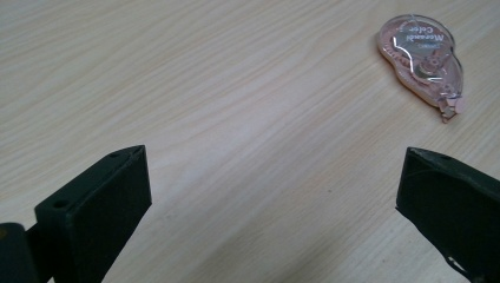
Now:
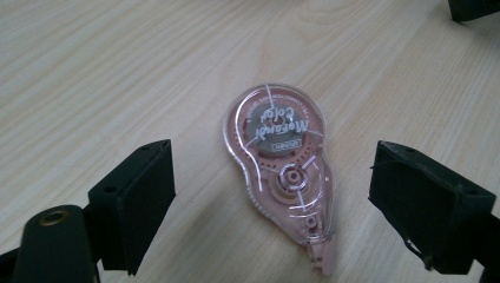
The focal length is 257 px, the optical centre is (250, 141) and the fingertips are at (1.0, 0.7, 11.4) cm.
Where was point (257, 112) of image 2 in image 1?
[407, 27]
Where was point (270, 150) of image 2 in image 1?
[416, 48]
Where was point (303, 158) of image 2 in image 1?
[440, 55]
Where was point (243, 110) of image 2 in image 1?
[395, 26]
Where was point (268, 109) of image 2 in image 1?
[414, 27]
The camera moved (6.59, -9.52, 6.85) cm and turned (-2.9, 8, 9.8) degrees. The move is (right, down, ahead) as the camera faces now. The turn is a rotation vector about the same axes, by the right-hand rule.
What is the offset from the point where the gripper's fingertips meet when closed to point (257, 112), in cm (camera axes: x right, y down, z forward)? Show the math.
In image 1: (407, 27)
Lens distortion: small
Without the rotation = (407, 27) rotated by (2.9, -8, -9.8) degrees = (344, -2)
Parallax in y = -2 - 112 = -114 px
Pixels from centre = -2 - 141 = -143 px
Depth = (focal length × move down - pixels from centre × move ahead) / parallax = (257 × (-9.52) - (-143) × 6.85) / (-114) = (-2446.64 - (-979.55)) / (-114) = -1467.09 / (-114) = 12.9 cm
Right of the camera = (x - centre x) × depth / focal length = (257 - 250) × 12.9 / 257 = 0.4 cm
Down from the camera = (y - centre y) × depth / focal length = (112 - 141) × 12.9 / 257 = -1.5 cm
Offset = (right, down, depth) - fingertips = (0.4, -1.5, 12.9) - (1.0, 0.7, 11.4) = (-0.6, -2.2, 1.5) cm
Between the fingers? no
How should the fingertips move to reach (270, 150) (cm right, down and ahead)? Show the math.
In image 1: (416, 48)
Lens distortion: small
Without the rotation = (416, 48) rotated by (2.9, -8, -9.8) degrees = (354, 17)
Parallax in y = 17 - 150 = -133 px
Pixels from centre = 17 - 141 = -124 px
Depth = (focal length × move down - pixels from centre × move ahead) / parallax = (257 × (-9.52) - (-124) × 6.85) / (-133) = (-2446.64 - (-849.4)) / (-133) = -1597.24 / (-133) = 12.0 cm
Right of the camera = (x - centre x) × depth / focal length = (270 - 250) × 12.0 / 257 = 0.9 cm
Down from the camera = (y - centre y) × depth / focal length = (150 - 141) × 12.0 / 257 = 0.4 cm
Offset = (right, down, depth) - fingertips = (0.9, 0.4, 12.0) - (1.0, 0.7, 11.4) = (-0.1, -0.3, 0.6) cm
Between the fingers? maybe
